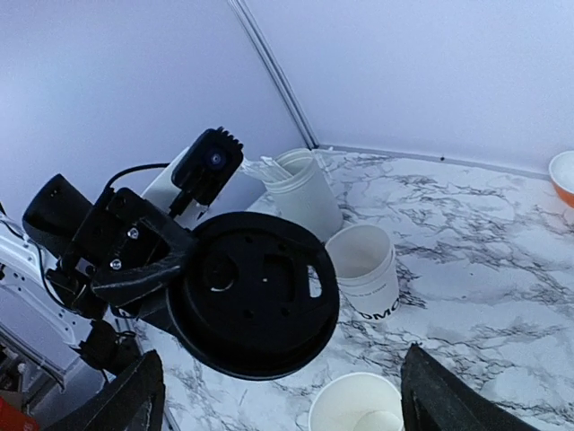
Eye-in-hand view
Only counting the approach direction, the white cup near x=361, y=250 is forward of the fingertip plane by 24.5 cm.
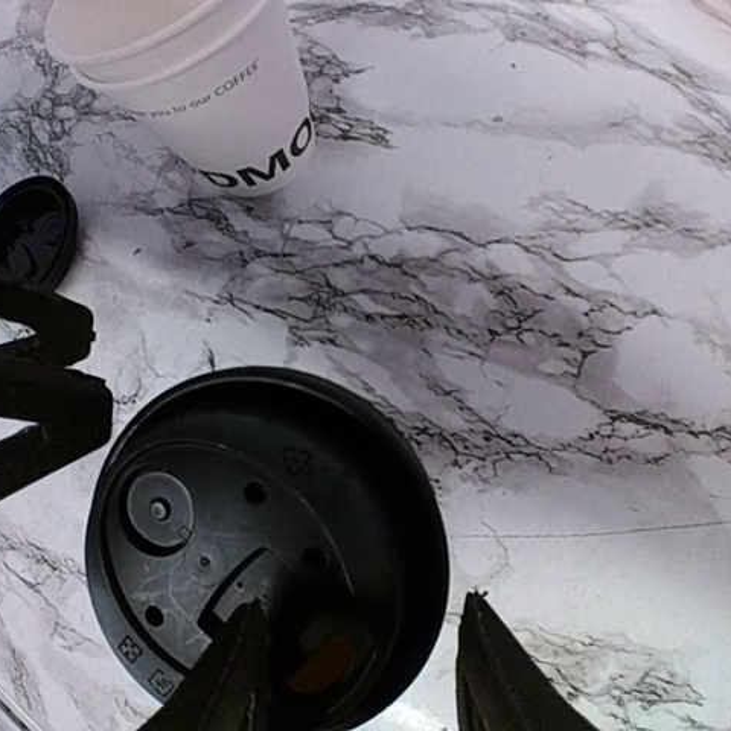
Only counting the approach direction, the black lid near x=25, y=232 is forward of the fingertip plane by 22.7 cm.
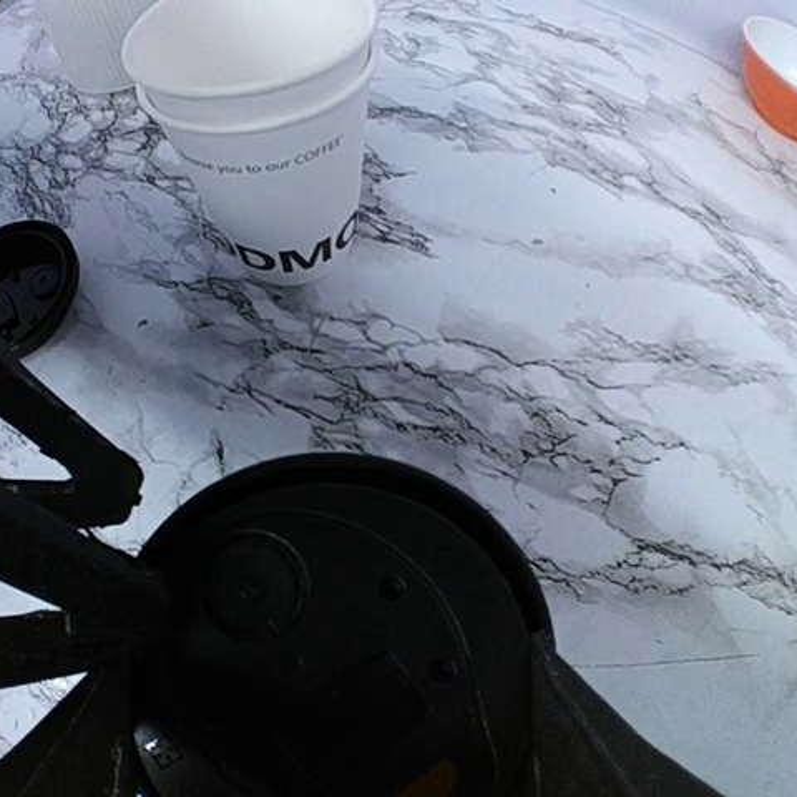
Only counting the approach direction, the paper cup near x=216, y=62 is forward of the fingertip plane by 15.4 cm.
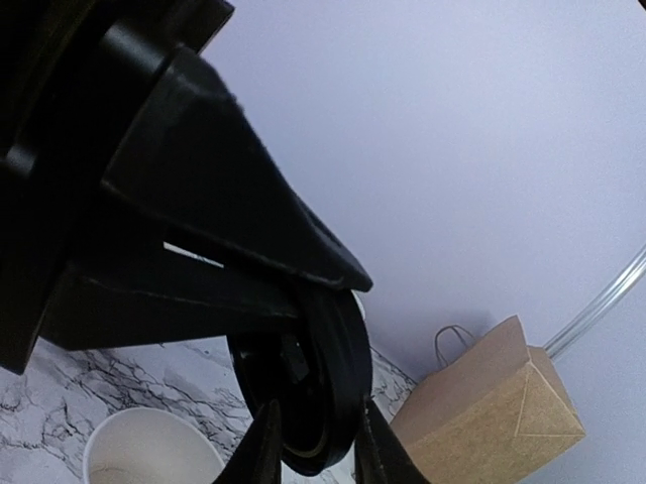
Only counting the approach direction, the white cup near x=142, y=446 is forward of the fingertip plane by 4.5 cm.
